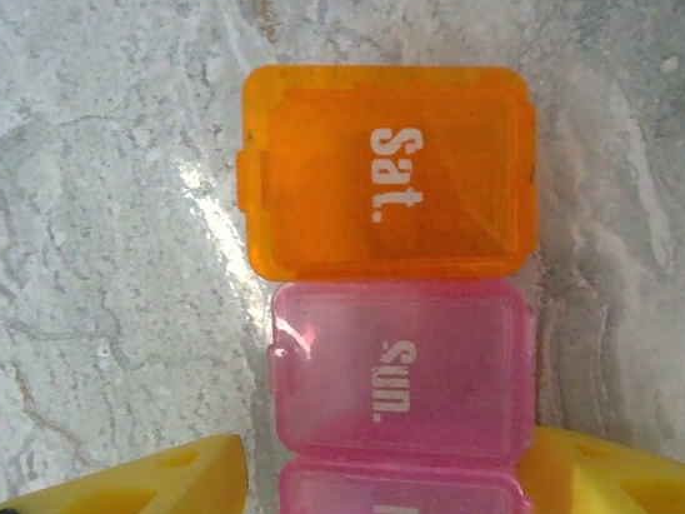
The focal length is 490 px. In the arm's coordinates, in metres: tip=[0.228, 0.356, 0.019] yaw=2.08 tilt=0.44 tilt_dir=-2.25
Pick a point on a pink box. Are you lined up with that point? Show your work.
Pink box: at (400, 369)
Going straight down, the gripper lands at: (387, 454)
Error right in the image: about 0.005 m
Error up in the image: about 0.020 m
Image right, in the arm's axes = (cos(yaw), sin(yaw)) = (cos(2.08), sin(2.08)) = (-0.487, 0.873)
Image up, in the arm's axes = (-sin(yaw), cos(yaw)) = (-0.873, -0.487)
Move = error right * image right + error up * image up = 0.005 * (-0.487, 0.873) + 0.020 * (-0.873, -0.487) = (-0.020, -0.005) m
New position = tip + move = (0.228, 0.356) + (-0.020, -0.005) = (0.208, 0.351) m
Distance to move = sqrt((-0.020)^2 + (-0.005)^2) = 0.021 m
Lined up (within 0.02 m)? 0.021 >= 0.02, so no
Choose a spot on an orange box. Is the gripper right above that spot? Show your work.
Orange box: at (381, 171)
Going straight down, the gripper lands at: (387, 454)
Error right in the image: about 0.003 m
Error up in the image: about 0.051 m
Image right, in the arm's axes = (cos(yaw), sin(yaw)) = (cos(2.08), sin(2.08)) = (-0.487, 0.873)
Image up, in the arm's axes = (-sin(yaw), cos(yaw)) = (-0.873, -0.487)
Move = error right * image right + error up * image up = 0.003 * (-0.487, 0.873) + 0.051 * (-0.873, -0.487) = (-0.046, -0.022) m
New position = tip + move = (0.228, 0.356) + (-0.046, -0.022) = (0.182, 0.334) m
Distance to move = sqrt((-0.046)^2 + (-0.022)^2) = 0.051 m
Lined up (within 0.02 m)? 0.051 >= 0.02, so no
